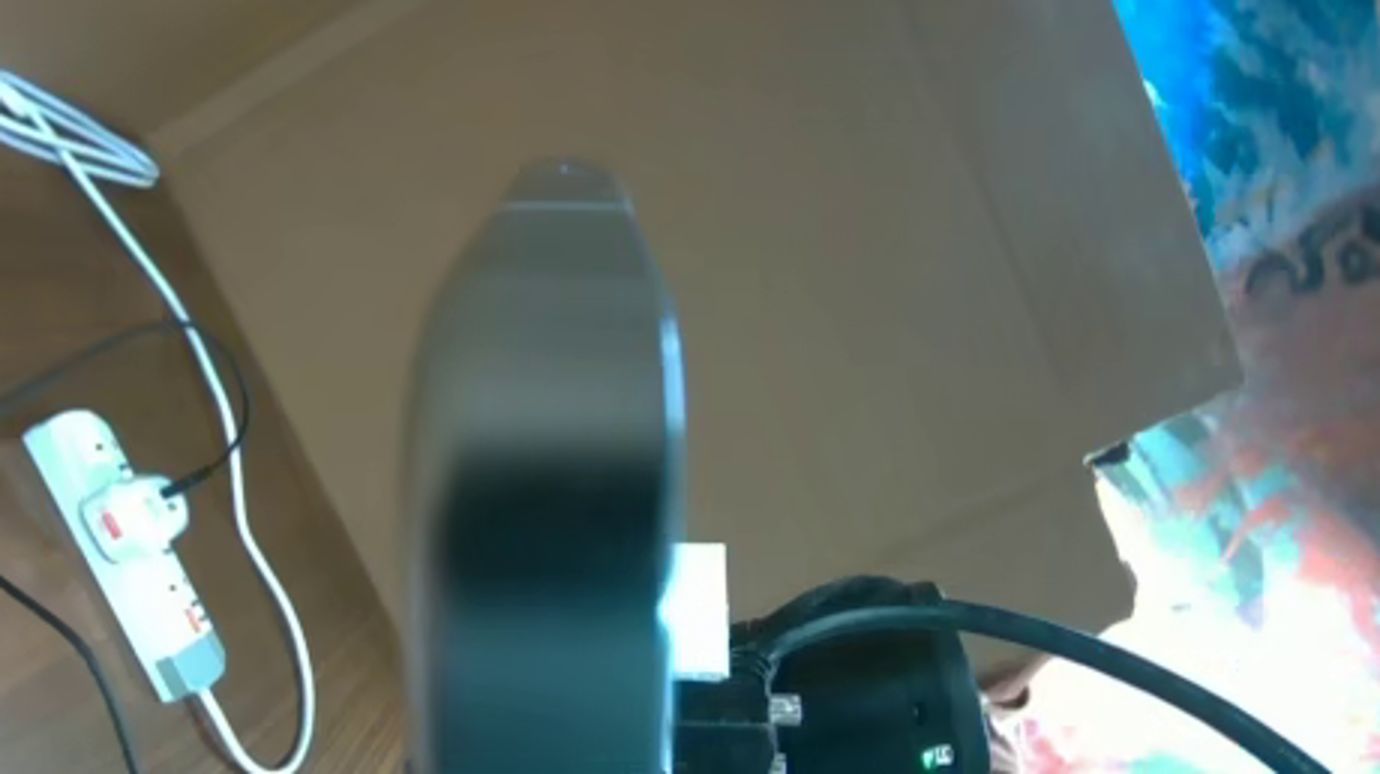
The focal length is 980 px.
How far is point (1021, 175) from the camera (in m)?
0.765
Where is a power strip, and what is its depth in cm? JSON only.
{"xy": [124, 520], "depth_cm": 62.3}
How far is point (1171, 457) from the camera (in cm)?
207.1
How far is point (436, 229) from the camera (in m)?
0.868
